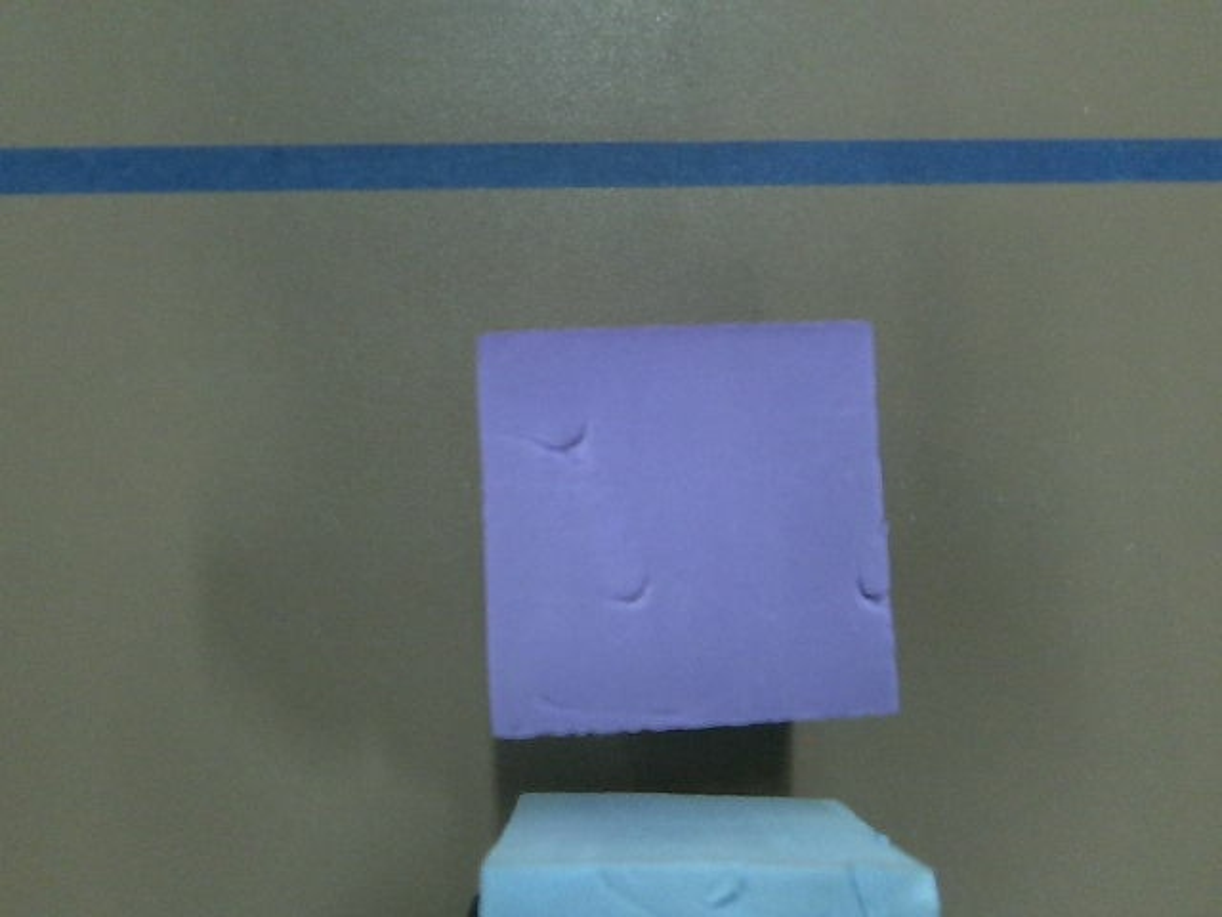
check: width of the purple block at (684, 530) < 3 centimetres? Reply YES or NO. NO
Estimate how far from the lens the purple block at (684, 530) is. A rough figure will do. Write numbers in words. Thirteen centimetres
